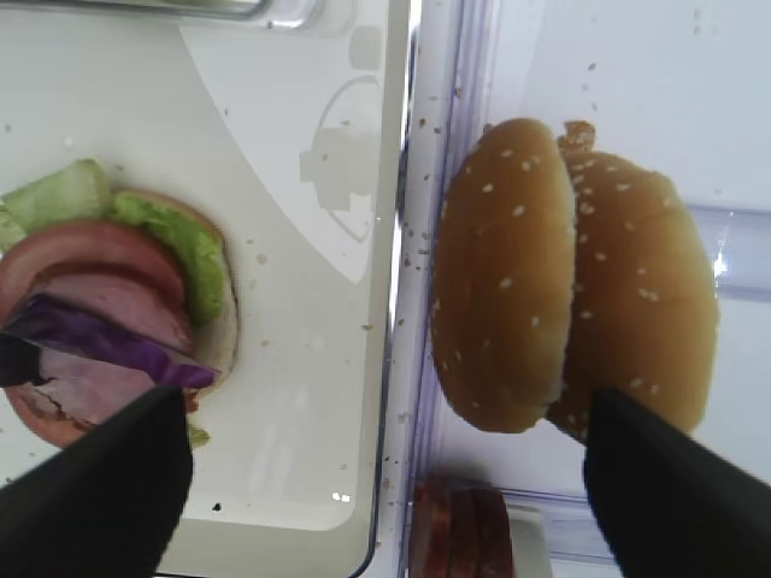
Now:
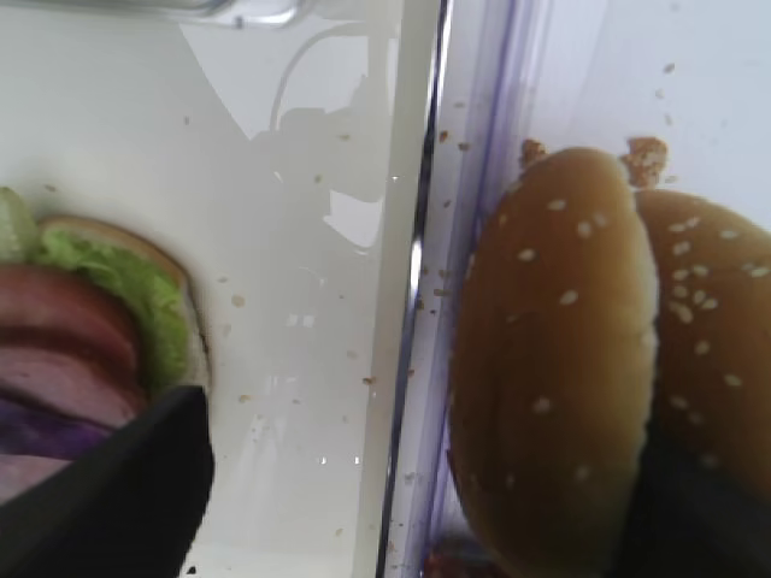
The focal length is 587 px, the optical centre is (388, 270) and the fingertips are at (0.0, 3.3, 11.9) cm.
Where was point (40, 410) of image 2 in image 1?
[112, 325]
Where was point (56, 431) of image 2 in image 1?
[123, 343]
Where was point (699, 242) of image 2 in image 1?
[590, 174]
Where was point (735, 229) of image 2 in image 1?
[616, 166]
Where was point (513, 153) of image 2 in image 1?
[477, 134]
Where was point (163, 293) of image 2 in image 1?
[204, 245]
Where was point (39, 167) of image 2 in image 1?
[112, 150]
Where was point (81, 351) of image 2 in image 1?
[145, 280]
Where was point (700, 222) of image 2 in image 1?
[595, 163]
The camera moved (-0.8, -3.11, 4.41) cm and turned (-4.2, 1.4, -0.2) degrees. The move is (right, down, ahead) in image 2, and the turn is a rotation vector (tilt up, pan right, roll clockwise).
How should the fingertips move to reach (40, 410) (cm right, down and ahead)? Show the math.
In image 1: (112, 325)
Lens distortion: small
Corrected for the turn = (112, 325) rotated by (4.2, -1.4, 0.2) degrees = (95, 281)
Parallax in y = 281 - 410 = -129 px
Pixels from centre = 281 - 270 = 11 px
Depth = (focal length · move down - pixels from centre · move ahead) / parallax = (587 · (-3.11) - 11 · 4.41) / (-129) = (-1825.57 - 48.51) / (-129) = -1874.08 / (-129) = 14.5 cm
Right of the camera = (x - centre x) · depth / focal length = (40 - 388) · 14.5 / 587 = -8.6 cm
Down from the camera = (y - centre y) · depth / focal length = (410 - 270) · 14.5 / 587 = 3.5 cm
From the fingertips = (right, down, depth) - fingertips = (-8.6, 3.5, 14.5) - (0.0, 3.3, 11.9) = (-8.6, 0.2, 2.6) cm
Between the fingers? no
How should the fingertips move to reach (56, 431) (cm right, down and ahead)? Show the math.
In image 1: (123, 343)
Lens distortion: small
Corrected for the turn = (123, 343) rotated by (4.2, -1.4, 0.2) degrees = (107, 299)
Parallax in y = 299 - 431 = -132 px
Pixels from centre = 299 - 270 = 29 px
Depth = (focal length · move down - pixels from centre · move ahead) / parallax = (587 · (-3.11) - 29 · 4.41) / (-132) = (-1825.57 - 127.89) / (-132) = -1953.46 / (-132) = 14.8 cm
Right of the camera = (x - centre x) · depth / focal length = (56 - 388) · 14.8 / 587 = -8.4 cm
Down from the camera = (y - centre y) · depth / focal length = (431 - 270) · 14.8 / 587 = 4.1 cm
From the fingertips = (right, down, depth) - fingertips = (-8.4, 4.1, 14.8) - (0.0, 3.3, 11.9) = (-8.4, 0.8, 2.9) cm
Between the fingers? no
